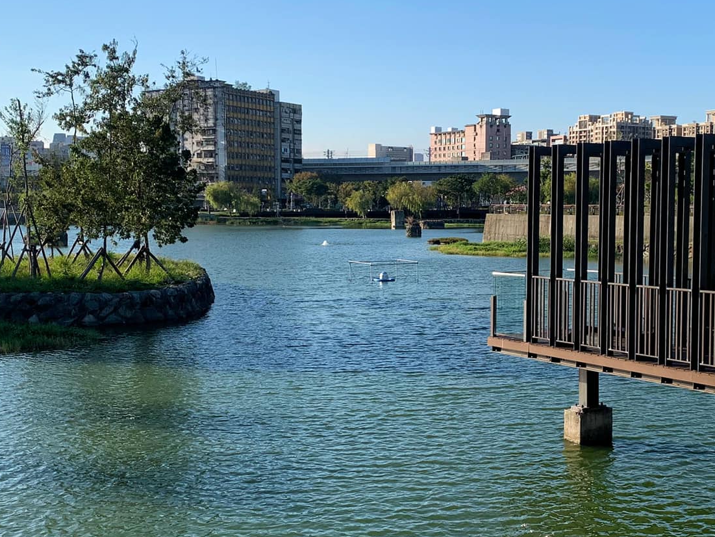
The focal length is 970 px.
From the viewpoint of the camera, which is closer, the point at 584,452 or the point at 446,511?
the point at 446,511

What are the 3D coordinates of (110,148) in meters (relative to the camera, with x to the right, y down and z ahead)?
(-12.77, -6.21, 51.90)

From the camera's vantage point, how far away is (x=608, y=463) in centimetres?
1925

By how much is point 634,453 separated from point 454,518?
5.59 meters

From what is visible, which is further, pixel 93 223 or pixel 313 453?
pixel 93 223

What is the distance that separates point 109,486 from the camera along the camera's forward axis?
1872 centimetres

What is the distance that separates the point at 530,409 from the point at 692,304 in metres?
8.86

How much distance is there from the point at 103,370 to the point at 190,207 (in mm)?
21651

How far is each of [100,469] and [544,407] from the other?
10993mm

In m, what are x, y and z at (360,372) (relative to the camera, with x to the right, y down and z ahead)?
(0.11, 3.26, 30.70)

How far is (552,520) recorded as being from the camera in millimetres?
15904

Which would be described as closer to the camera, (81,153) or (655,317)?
(655,317)

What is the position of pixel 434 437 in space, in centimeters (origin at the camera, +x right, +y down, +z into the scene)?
(173, 380, 2175)

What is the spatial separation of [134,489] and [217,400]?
8.42m

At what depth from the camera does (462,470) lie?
749 inches

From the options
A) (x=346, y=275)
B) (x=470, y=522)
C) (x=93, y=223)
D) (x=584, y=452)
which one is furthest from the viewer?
(x=346, y=275)

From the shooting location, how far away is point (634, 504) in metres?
16.6

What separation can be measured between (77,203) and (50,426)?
90.2 ft

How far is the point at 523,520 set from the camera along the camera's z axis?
15960 millimetres

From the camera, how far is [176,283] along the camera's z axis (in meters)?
48.8

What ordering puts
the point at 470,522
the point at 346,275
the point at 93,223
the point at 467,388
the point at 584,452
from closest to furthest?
the point at 470,522, the point at 584,452, the point at 467,388, the point at 93,223, the point at 346,275

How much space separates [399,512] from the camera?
16.5 metres

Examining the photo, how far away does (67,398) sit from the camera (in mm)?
27464
